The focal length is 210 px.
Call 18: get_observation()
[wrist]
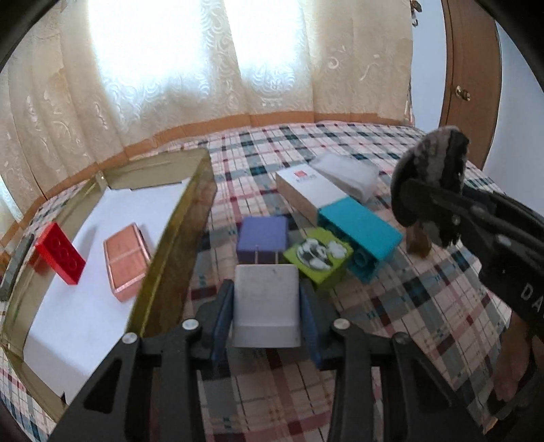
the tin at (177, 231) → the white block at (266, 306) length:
8.1 centimetres
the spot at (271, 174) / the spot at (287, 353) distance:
21.2 centimetres
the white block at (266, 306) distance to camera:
10.5 centimetres
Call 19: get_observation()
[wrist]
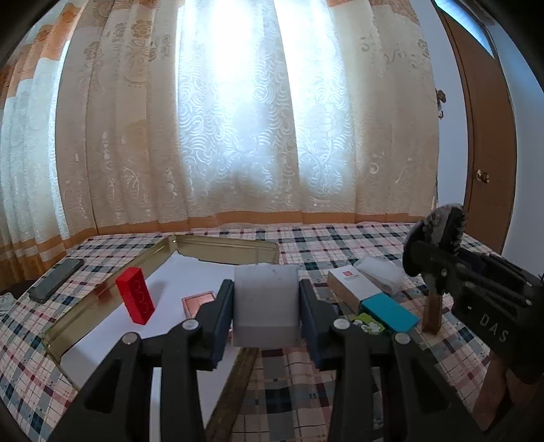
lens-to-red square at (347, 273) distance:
26.5 centimetres
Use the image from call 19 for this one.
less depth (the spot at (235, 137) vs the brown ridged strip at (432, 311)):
the brown ridged strip at (432, 311)
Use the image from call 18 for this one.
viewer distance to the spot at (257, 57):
29.2 centimetres
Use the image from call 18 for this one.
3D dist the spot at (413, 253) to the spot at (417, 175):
10.1 centimetres
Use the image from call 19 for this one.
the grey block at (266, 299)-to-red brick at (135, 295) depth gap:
8.1 centimetres
